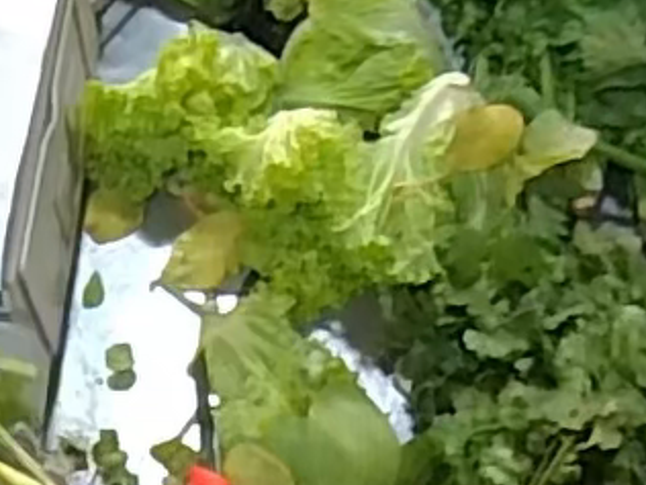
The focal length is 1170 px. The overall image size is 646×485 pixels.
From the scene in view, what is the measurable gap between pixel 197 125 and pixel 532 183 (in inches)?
10.12

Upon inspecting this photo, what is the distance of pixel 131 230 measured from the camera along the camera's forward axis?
0.879 m

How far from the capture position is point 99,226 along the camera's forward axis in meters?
0.886

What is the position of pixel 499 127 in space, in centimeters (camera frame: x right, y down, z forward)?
(12.4, -8.0, 85.1)

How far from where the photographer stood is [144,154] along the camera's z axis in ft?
2.826

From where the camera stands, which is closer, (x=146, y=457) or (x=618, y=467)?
(x=618, y=467)

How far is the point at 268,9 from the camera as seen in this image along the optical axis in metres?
0.911

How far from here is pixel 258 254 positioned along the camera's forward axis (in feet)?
2.763

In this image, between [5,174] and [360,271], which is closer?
[5,174]

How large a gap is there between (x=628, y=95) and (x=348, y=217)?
9.37 inches

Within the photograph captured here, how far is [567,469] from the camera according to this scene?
0.698 metres

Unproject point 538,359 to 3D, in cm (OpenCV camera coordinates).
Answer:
(13.8, 7.5, 75.9)

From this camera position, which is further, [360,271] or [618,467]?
[360,271]

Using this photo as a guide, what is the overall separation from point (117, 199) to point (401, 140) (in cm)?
22.3

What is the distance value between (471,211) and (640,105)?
0.162 m

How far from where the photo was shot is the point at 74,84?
0.817m

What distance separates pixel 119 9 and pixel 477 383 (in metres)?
0.438

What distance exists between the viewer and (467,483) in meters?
0.754

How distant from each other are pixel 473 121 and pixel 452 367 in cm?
18.2

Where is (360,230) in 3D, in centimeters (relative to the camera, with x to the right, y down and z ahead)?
(2.5, -0.8, 80.3)

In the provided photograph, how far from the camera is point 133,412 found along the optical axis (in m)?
0.810
